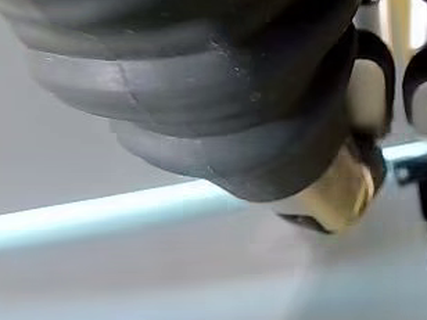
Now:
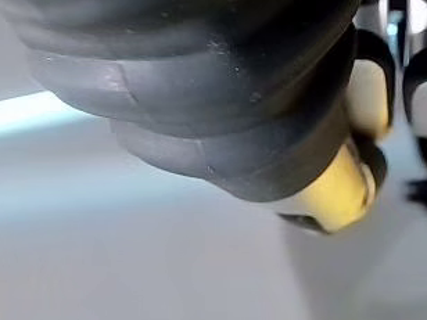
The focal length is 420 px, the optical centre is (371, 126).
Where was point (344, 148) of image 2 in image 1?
on the gripper
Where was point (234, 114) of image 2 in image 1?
on the gripper
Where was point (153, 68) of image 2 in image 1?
on the gripper
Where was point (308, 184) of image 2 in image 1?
on the gripper
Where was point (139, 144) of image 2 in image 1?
on the gripper
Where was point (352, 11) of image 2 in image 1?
on the gripper
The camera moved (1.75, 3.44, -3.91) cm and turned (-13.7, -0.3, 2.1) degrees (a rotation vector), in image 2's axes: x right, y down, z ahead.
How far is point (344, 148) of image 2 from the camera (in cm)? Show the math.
Match in image 1: it moves with the camera, so can't triangulate
Depth ≈ 9.0 cm
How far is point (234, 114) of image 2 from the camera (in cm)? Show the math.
Match in image 1: it moves with the camera, so can't triangulate
Depth ≈ 5.6 cm
